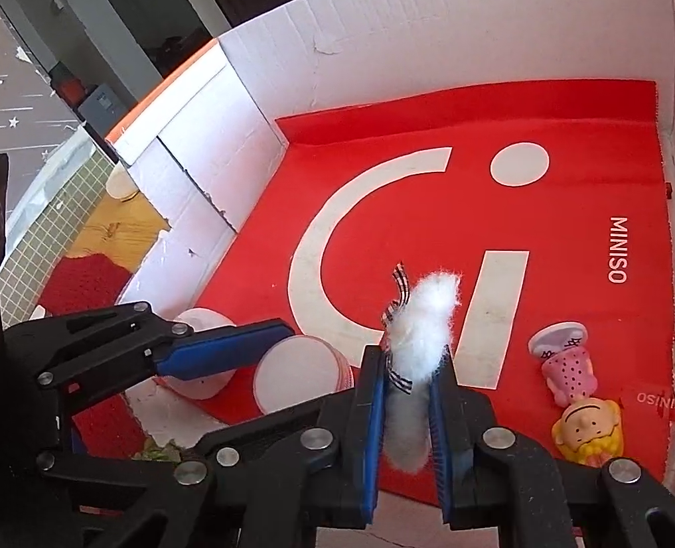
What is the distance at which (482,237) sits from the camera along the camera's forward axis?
0.179m

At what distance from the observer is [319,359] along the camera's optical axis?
15.7cm

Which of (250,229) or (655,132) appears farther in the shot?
(250,229)

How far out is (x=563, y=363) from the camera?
112 mm

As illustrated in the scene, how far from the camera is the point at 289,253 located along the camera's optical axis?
0.238 metres

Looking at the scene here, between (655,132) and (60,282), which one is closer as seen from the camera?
(655,132)

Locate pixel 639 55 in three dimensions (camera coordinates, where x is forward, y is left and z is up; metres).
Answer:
(0.133, -0.139, 0.104)

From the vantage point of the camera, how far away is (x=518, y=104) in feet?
0.638

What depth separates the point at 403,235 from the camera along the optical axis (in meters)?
0.203

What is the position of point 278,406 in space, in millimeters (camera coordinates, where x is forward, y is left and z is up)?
(150, 24, -50)

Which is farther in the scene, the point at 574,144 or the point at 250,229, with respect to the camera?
the point at 250,229

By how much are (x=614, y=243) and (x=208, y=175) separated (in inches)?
9.32

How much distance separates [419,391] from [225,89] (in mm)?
243

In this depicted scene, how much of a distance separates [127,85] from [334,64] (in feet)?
8.268

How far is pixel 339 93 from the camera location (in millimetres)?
249

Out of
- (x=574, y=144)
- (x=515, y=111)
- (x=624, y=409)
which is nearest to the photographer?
(x=624, y=409)

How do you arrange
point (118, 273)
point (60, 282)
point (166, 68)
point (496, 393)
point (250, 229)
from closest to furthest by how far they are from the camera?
point (496, 393) → point (250, 229) → point (118, 273) → point (60, 282) → point (166, 68)

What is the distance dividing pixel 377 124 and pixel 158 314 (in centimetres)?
18.3

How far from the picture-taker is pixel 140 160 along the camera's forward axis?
0.713 feet

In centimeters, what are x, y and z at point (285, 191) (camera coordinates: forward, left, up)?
(27.8, 3.7, 5.6)

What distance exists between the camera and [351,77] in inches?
9.23

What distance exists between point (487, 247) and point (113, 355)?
0.164 meters

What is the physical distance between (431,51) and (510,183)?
86 millimetres
